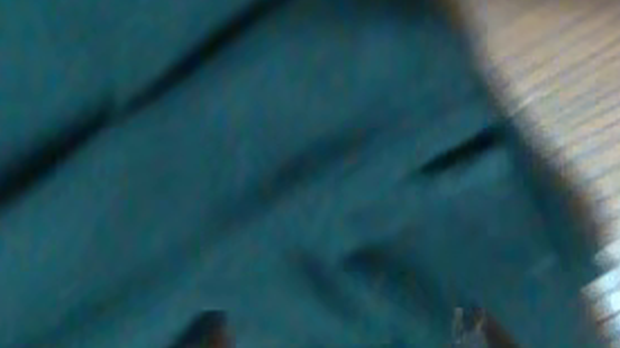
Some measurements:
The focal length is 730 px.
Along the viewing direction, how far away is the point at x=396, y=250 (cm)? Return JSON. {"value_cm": 19.3}
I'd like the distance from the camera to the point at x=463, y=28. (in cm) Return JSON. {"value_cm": 17.7}
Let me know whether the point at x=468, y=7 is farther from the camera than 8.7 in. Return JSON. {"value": false}
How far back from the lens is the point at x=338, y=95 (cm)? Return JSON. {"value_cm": 18.8}
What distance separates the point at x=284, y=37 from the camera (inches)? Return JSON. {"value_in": 7.4}
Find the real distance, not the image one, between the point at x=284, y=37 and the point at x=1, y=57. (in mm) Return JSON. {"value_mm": 85}
